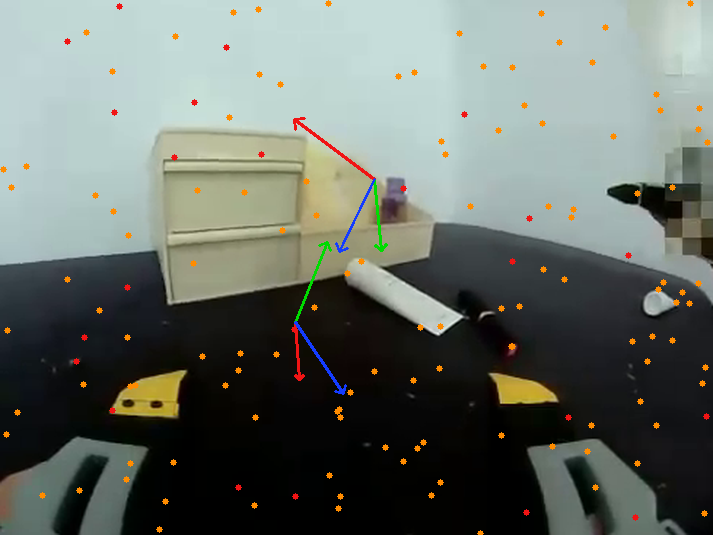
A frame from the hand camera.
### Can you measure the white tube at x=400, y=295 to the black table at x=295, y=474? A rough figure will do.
177 millimetres

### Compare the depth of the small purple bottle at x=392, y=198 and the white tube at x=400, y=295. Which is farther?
the small purple bottle

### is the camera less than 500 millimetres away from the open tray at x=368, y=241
yes

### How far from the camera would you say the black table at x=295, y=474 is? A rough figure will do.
102 millimetres

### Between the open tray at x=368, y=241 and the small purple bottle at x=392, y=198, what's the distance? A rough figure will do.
91 millimetres

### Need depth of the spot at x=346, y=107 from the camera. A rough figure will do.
519 millimetres

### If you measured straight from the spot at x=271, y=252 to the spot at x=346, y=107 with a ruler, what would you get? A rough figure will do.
376 millimetres

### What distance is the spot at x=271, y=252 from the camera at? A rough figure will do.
281 millimetres

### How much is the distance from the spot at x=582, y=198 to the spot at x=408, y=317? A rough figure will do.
590 millimetres

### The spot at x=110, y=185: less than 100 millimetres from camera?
no

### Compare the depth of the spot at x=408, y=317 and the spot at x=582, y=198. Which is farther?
the spot at x=582, y=198

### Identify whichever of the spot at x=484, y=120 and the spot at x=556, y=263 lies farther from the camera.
the spot at x=484, y=120

